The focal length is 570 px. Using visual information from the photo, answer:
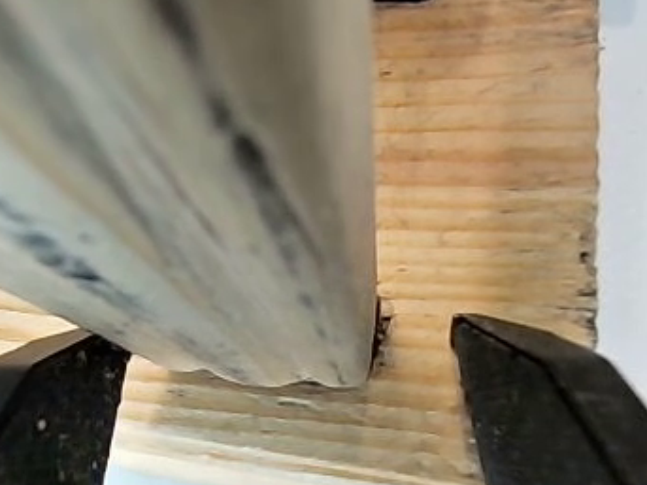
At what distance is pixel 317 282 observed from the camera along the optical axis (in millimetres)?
63

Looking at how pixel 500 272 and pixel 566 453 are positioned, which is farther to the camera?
pixel 500 272

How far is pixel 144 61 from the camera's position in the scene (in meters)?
0.038

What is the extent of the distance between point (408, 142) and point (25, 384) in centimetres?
8.7

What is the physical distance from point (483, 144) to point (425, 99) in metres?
0.016

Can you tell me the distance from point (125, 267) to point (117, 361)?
0.041 metres

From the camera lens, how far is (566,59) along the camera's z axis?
12.7 cm

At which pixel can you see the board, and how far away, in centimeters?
[485, 183], 11.6 centimeters

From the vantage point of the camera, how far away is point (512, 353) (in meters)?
0.080

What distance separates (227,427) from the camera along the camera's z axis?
0.319 ft

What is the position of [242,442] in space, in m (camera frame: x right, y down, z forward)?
(-0.014, 0.035, 0.096)

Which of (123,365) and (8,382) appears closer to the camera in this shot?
(8,382)

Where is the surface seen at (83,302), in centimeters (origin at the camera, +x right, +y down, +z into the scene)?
(-2.9, 0.7, 6.6)

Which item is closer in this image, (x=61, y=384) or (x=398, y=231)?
(x=61, y=384)

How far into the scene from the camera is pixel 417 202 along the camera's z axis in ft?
0.381

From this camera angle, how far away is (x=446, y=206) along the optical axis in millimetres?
115

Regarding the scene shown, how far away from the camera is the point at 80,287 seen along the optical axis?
0.202 feet
